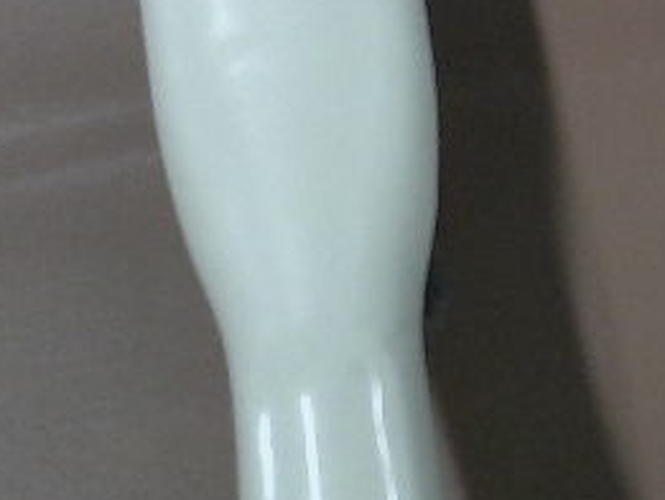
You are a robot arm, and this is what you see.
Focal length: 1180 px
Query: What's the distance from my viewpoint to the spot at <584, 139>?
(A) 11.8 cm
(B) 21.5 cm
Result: B
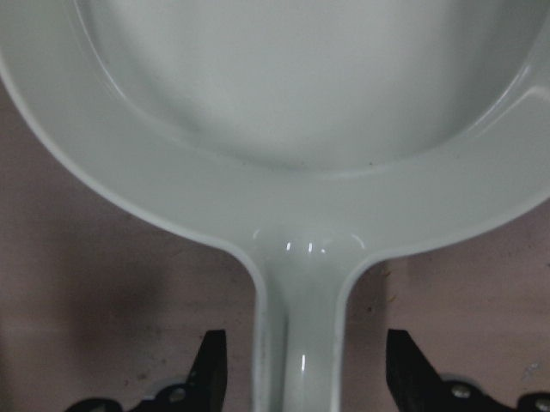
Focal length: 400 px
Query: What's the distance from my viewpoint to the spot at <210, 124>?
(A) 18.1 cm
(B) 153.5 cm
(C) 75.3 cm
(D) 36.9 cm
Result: A
